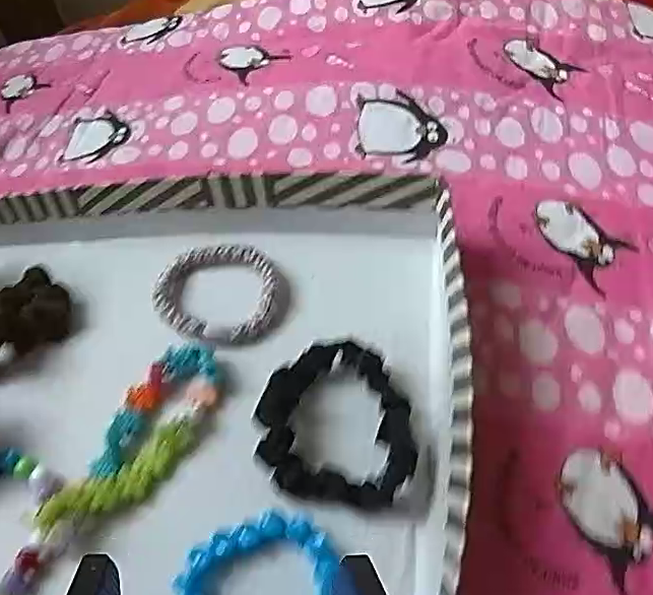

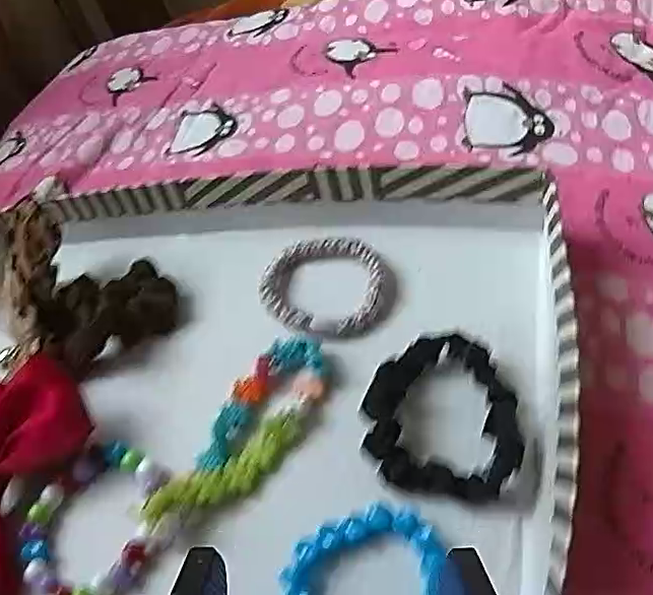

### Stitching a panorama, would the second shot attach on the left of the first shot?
yes

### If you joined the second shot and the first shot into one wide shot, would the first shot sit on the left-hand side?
no

